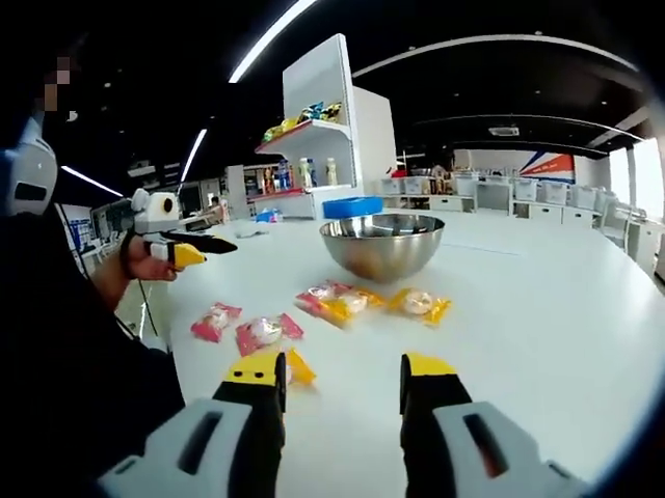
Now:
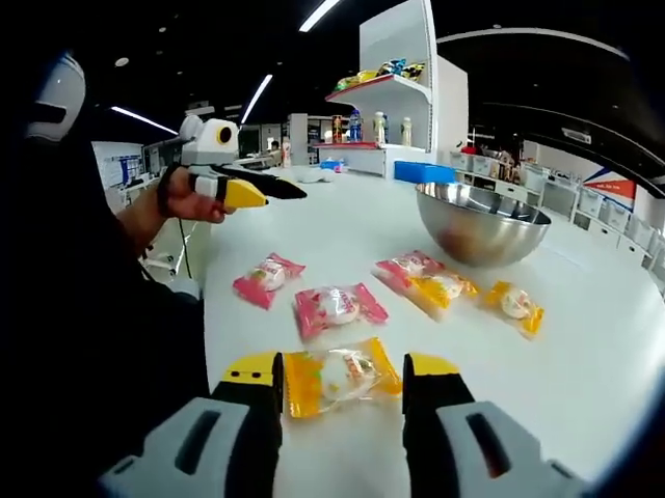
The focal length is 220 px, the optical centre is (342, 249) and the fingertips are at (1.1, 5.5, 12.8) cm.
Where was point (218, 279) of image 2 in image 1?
[180, 327]
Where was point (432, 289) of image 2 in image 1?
[339, 307]
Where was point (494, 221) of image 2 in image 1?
[387, 242]
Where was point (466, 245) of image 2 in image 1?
[367, 266]
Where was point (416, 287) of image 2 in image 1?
[326, 308]
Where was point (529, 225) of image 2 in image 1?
[420, 236]
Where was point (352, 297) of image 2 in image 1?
[275, 323]
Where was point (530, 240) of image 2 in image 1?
[425, 248]
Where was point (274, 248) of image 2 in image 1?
[218, 297]
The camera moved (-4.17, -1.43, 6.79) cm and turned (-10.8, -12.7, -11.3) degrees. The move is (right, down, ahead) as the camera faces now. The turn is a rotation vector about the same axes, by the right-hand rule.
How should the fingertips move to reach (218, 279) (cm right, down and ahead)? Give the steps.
Same point in image 1: (180, 327)
Lens distortion: too large to triangulate
Depth ~ 22.7 cm
Right of the camera ~ -14.5 cm
Down from the camera ~ 3.5 cm
From the fingertips = (right, down, depth) - fingertips = (-14.5, 3.5, 22.7) - (1.1, 5.5, 12.8) = (-15.6, -2.0, 9.9) cm
Between the fingers? no
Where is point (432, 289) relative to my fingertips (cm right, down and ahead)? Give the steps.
Same point in image 1: (339, 307)
Lens distortion: too large to triangulate
Depth ~ 19.3 cm
Right of the camera ~ 8.6 cm
Down from the camera ~ 3.8 cm
From the fingertips = (right, down, depth) - fingertips = (8.6, 3.8, 19.3) - (1.1, 5.5, 12.8) = (7.5, -1.7, 6.5) cm
Between the fingers? no
